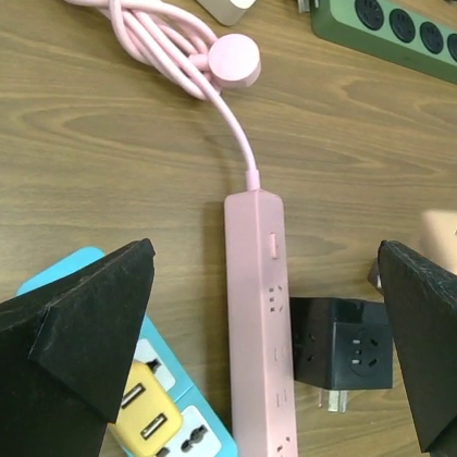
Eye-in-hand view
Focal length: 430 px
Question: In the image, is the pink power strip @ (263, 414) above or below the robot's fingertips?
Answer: Below

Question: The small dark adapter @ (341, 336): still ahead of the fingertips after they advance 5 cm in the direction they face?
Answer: No

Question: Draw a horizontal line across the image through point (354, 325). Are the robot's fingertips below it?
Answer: No

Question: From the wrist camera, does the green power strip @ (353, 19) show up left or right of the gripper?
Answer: Right

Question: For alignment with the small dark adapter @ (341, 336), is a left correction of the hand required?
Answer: No

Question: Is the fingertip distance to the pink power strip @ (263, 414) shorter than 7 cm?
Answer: No

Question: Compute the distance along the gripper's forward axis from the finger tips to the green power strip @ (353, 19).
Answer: Around 29 cm

